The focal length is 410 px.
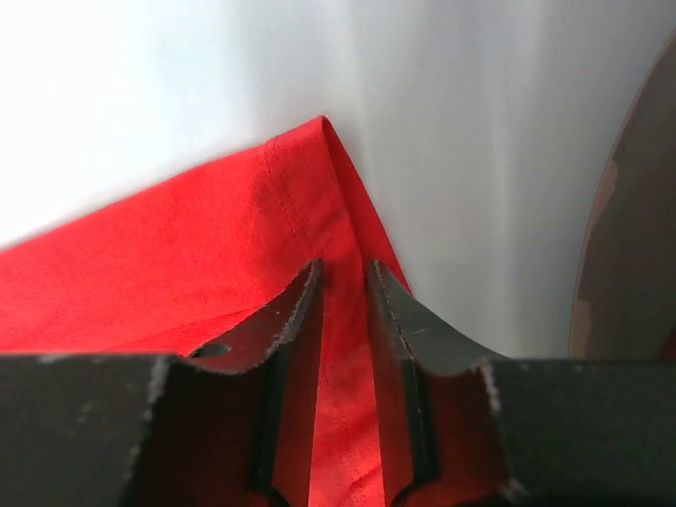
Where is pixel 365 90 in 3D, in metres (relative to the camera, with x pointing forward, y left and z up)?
(0.145, -0.006, 0.053)

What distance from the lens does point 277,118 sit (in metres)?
0.148

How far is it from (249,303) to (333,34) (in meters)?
0.099

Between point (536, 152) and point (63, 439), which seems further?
point (536, 152)

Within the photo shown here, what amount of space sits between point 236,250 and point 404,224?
0.062 m

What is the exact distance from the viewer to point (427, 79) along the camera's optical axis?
0.476 feet

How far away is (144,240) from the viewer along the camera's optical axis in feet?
0.483

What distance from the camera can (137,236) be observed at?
0.147 metres

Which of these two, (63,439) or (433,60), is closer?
(63,439)

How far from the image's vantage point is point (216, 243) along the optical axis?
0.146 metres

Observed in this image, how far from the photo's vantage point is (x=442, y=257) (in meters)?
0.159

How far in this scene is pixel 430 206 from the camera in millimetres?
155

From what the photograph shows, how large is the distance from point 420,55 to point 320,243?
0.074 meters

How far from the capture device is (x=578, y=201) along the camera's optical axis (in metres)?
0.150

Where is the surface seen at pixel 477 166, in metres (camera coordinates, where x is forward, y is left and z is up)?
(0.152, -0.048, 0.027)

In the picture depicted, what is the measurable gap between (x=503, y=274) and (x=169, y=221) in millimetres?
127

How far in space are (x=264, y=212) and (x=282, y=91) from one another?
43 millimetres

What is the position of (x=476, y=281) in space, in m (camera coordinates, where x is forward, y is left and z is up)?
(0.162, -0.051, -0.016)

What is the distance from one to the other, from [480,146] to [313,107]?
6.2 centimetres

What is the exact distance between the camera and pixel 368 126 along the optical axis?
148 mm
